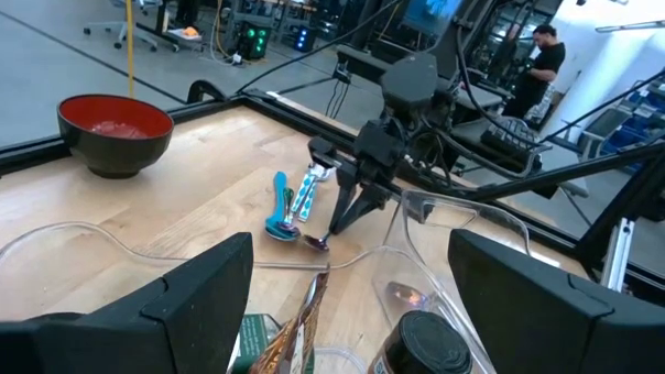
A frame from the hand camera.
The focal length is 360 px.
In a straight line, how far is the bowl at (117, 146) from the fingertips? 12.9 in
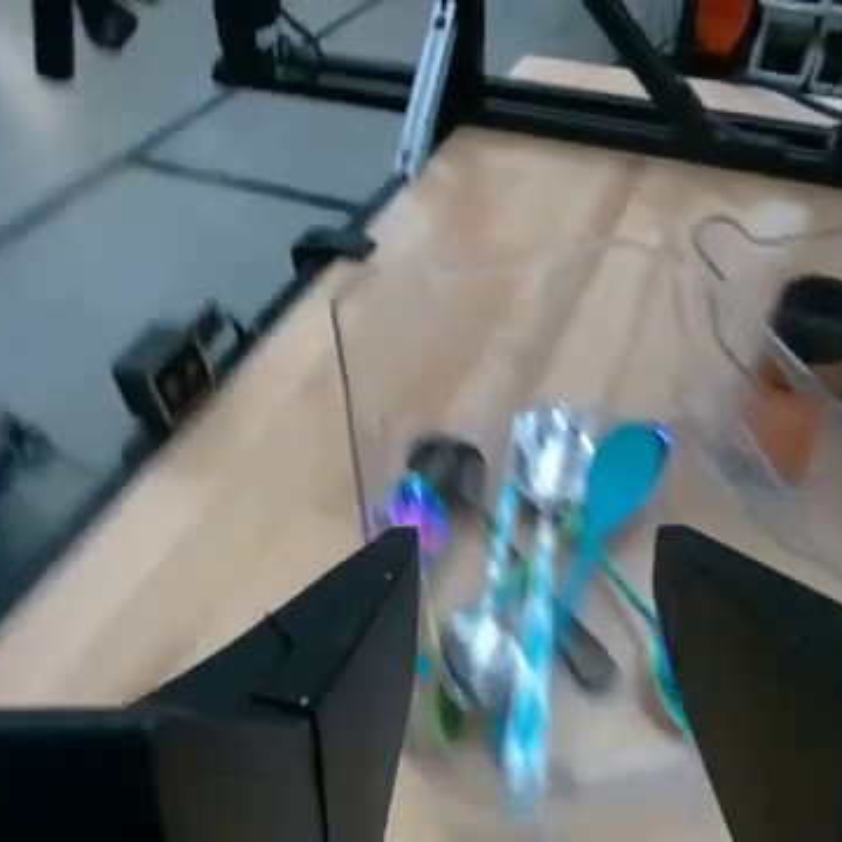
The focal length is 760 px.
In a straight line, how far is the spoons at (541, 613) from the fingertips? 9.5 in
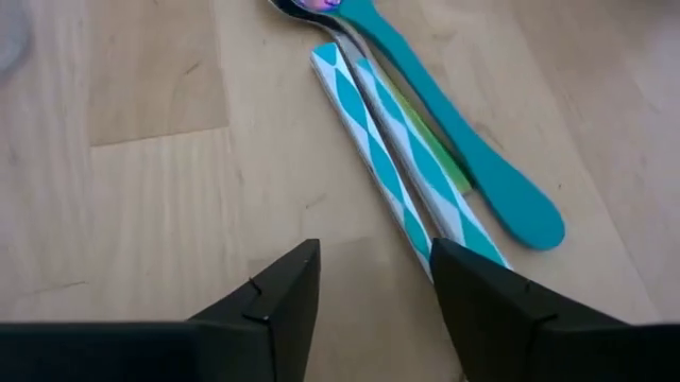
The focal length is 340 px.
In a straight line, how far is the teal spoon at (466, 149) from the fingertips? 2.1 in
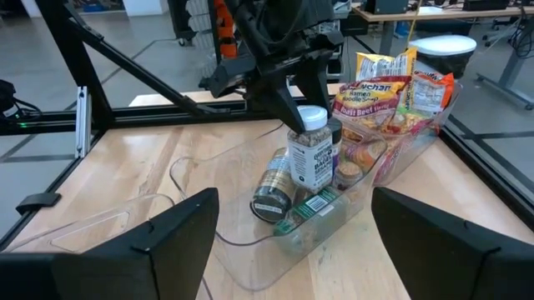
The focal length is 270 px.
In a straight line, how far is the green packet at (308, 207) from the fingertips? 9.7 in
